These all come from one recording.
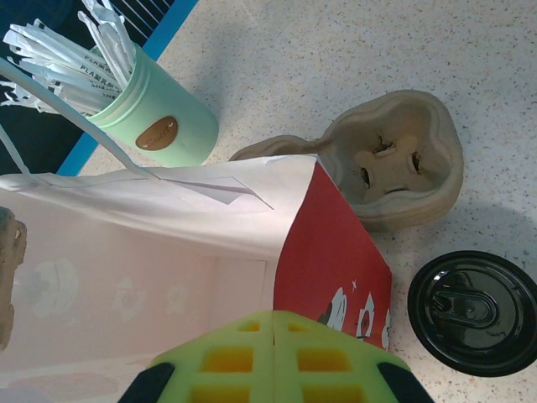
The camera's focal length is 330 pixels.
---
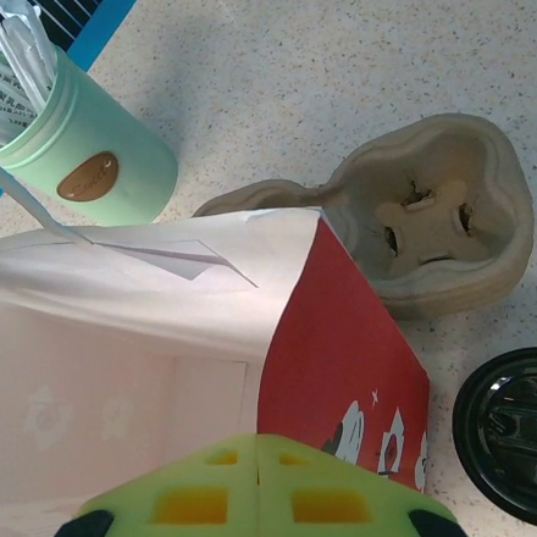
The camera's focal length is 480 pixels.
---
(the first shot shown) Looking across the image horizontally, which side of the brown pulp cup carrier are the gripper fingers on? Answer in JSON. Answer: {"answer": "left"}
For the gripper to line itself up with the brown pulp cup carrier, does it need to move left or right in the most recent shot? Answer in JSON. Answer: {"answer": "right"}
